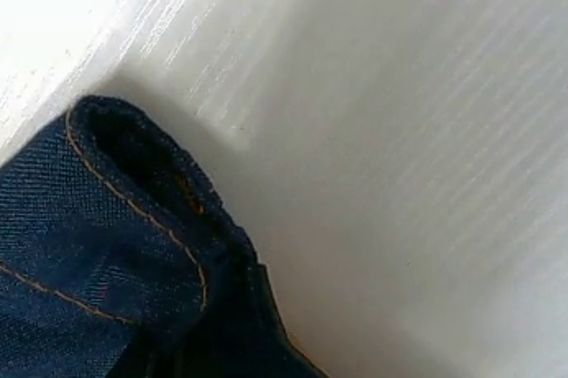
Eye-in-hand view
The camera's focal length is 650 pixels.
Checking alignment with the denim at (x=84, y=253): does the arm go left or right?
left
